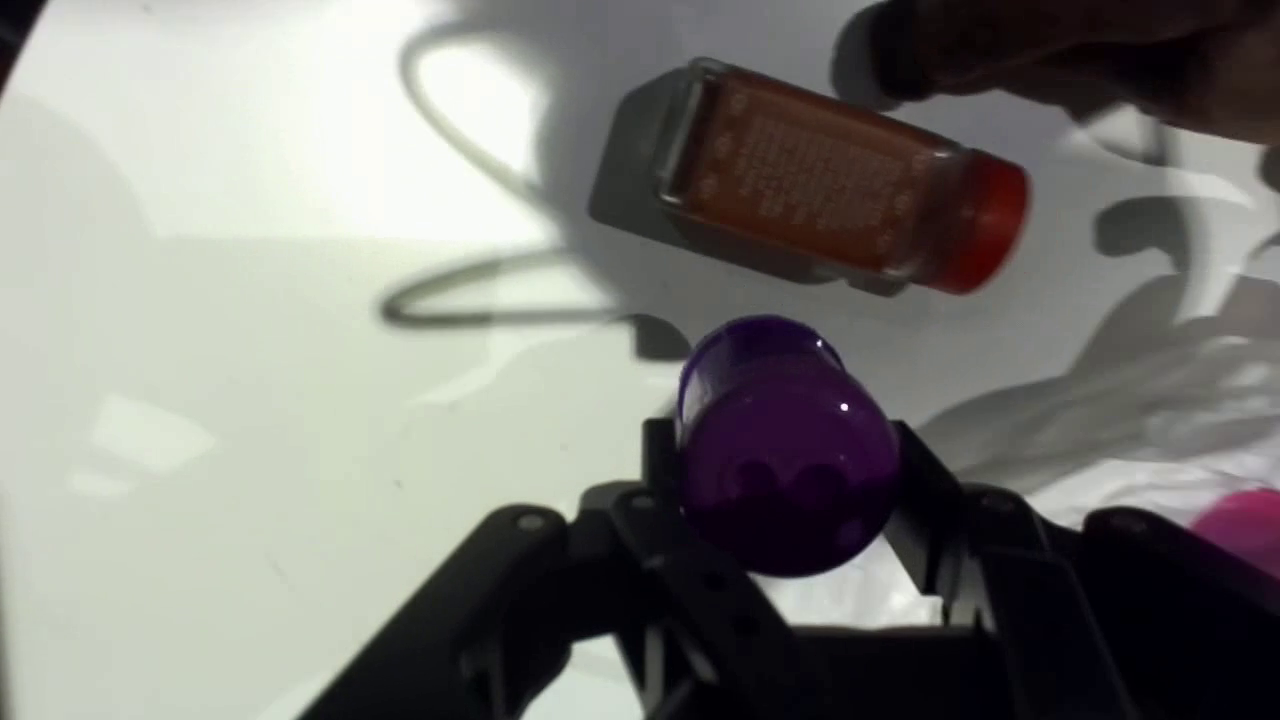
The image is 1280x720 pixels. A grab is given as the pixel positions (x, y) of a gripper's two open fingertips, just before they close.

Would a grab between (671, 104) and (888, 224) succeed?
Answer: No

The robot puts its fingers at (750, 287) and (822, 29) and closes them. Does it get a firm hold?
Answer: Yes

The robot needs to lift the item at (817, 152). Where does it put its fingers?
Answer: [[784, 274], [864, 72]]

